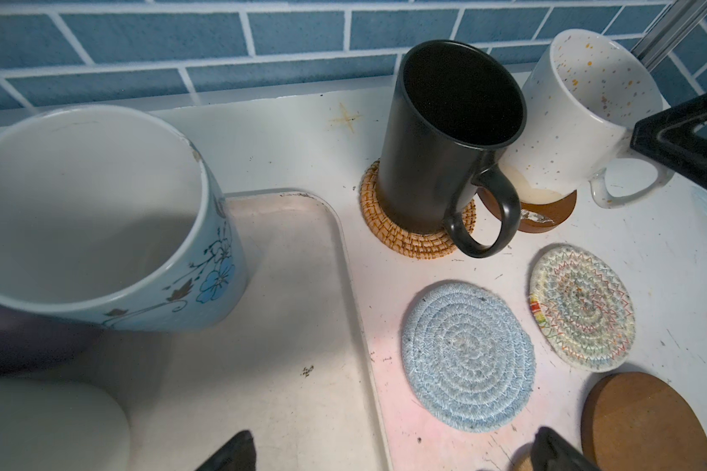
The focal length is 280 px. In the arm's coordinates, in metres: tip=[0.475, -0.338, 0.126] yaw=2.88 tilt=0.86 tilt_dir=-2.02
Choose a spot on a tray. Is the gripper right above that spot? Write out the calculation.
Tray: at (269, 374)
Going straight down, the gripper lands at: (354, 419)
Gap right in the image ≈ -0.059 m
Gap up in the image ≈ 0.027 m
Image right, in the arm's axes = (cos(yaw), sin(yaw)) = (cos(2.88), sin(2.88)) = (-0.966, 0.259)
Image up, in the arm's axes = (-sin(yaw), cos(yaw)) = (-0.259, -0.966)
Move = gap right · image right + gap up · image up = -0.059 · (-0.966, 0.259) + 0.027 · (-0.259, -0.966) = (0.050, -0.041) m
New position = tip + move = (0.475, -0.338) + (0.050, -0.041) = (0.525, -0.379) m
Distance to move = √(0.050² + (-0.041)²) = 0.065 m
Lined up (within 0.02 m)? 0.065 ≥ 0.02, so no
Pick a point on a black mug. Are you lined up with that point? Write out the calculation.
Black mug: at (460, 104)
Going straight down, the gripper lands at: (354, 419)
Gap right in the image ≈ 0.062 m
Gap up in the image ≈ 0.203 m
Image right, in the arm's axes = (cos(yaw), sin(yaw)) = (cos(2.88), sin(2.88)) = (-0.966, 0.259)
Image up, in the arm's axes = (-sin(yaw), cos(yaw)) = (-0.259, -0.966)
Move = gap right · image right + gap up · image up = 0.062 · (-0.966, 0.259) + 0.203 · (-0.259, -0.966) = (-0.112, -0.180) m
New position = tip + move = (0.475, -0.338) + (-0.112, -0.180) = (0.363, -0.518) m
Distance to move = √((-0.112)² + (-0.180)²) = 0.212 m
Lined up (within 0.02 m)? 0.212 ≥ 0.02, so no
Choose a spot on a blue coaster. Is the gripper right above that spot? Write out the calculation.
Blue coaster: at (469, 358)
Going straight down, the gripper lands at: (354, 419)
Gap right in the image ≈ 0.086 m
Gap up in the image ≈ 0.040 m
Image right, in the arm's axes = (cos(yaw), sin(yaw)) = (cos(2.88), sin(2.88)) = (-0.966, 0.259)
Image up, in the arm's axes = (-sin(yaw), cos(yaw)) = (-0.259, -0.966)
Move = gap right · image right + gap up · image up = 0.086 · (-0.966, 0.259) + 0.040 · (-0.259, -0.966) = (-0.093, -0.016) m
New position = tip + move = (0.475, -0.338) + (-0.093, -0.016) = (0.382, -0.354) m
Distance to move = √((-0.093)² + (-0.016)²) = 0.094 m
Lined up (within 0.02 m)? 0.094 ≥ 0.02, so no
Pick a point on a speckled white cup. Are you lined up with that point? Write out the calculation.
Speckled white cup: at (590, 90)
Going straight down, the gripper lands at: (354, 419)
Gap right in the image ≈ 0.179 m
Gap up in the image ≈ 0.239 m
Image right, in the arm's axes = (cos(yaw), sin(yaw)) = (cos(2.88), sin(2.88)) = (-0.966, 0.259)
Image up, in the arm's axes = (-sin(yaw), cos(yaw)) = (-0.259, -0.966)
Move = gap right · image right + gap up · image up = 0.179 · (-0.966, 0.259) + 0.239 · (-0.259, -0.966) = (-0.235, -0.185) m
New position = tip + move = (0.475, -0.338) + (-0.235, -0.185) = (0.240, -0.523) m
Distance to move = √((-0.235)² + (-0.185)²) = 0.299 m
Lined up (within 0.02 m)? 0.299 ≥ 0.02, so no
